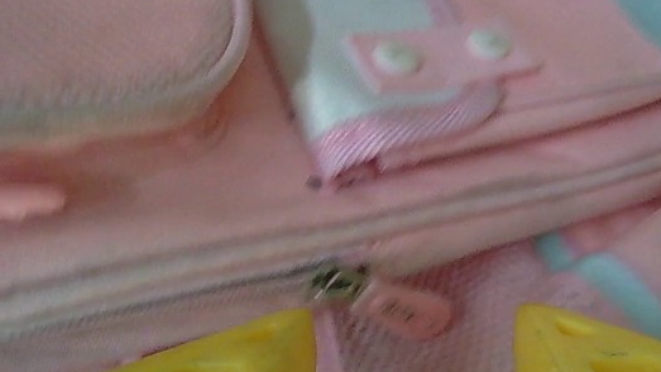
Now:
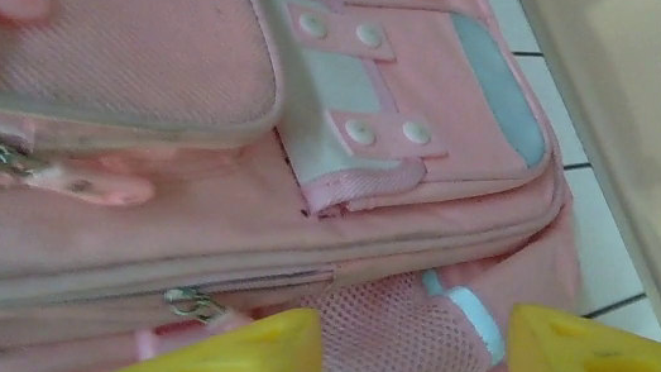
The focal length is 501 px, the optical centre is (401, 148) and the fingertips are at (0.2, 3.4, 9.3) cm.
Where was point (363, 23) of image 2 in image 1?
out of view
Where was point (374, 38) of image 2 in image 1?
out of view
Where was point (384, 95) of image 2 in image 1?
[438, 2]
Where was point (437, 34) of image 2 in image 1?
out of view
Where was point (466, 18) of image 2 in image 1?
out of view
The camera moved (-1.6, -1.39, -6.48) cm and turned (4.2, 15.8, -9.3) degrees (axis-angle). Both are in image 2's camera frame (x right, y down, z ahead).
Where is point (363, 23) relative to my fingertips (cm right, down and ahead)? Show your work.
Match in image 1: out of view, so can't triangulate
Estimated depth ≈ 25.2 cm
Right of the camera = (x - centre x) · depth / focal length = (363 - 401) · 25.2 / 501 = -1.9 cm
Down from the camera = (y - centre y) · depth / focal length = (23 - 148) · 25.2 / 501 = -6.3 cm
From the fingertips = (right, down, depth) - fingertips = (-1.9, -6.3, 25.2) - (0.2, 3.4, 9.3) = (-2.1, -9.7, 15.9) cm
Between the fingers? no
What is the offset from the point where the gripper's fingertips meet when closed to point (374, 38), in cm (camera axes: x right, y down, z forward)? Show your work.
Match in image 1: out of view, so can't triangulate
Estimated depth ≈ 25.0 cm
Right of the camera = (x - centre x) · depth / focal length = (374 - 401) · 25.0 / 501 = -1.3 cm
Down from the camera = (y - centre y) · depth / focal length = (38 - 148) · 25.0 / 501 = -5.5 cm
From the fingertips = (right, down, depth) - fingertips = (-1.3, -5.5, 25.0) - (0.2, 3.4, 9.3) = (-1.5, -8.9, 15.7) cm
Between the fingers? no
